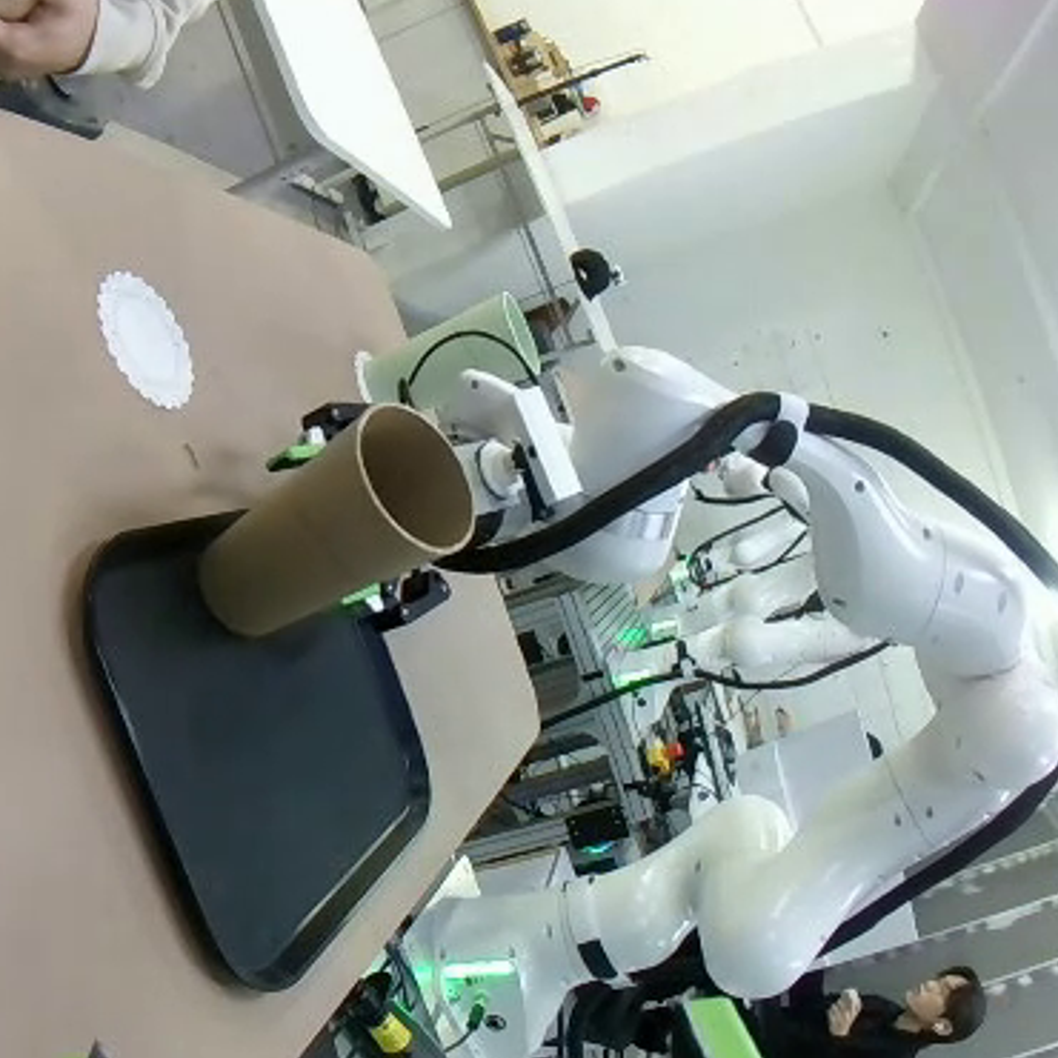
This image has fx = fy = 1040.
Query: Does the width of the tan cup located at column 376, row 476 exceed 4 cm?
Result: yes
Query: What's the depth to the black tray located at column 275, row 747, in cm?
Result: about 64.1 cm
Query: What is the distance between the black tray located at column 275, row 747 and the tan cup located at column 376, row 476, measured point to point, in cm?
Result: about 17.9 cm
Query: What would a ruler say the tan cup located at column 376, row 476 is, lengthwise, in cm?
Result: about 16.8 cm
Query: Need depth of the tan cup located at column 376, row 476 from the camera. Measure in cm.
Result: about 59.7 cm
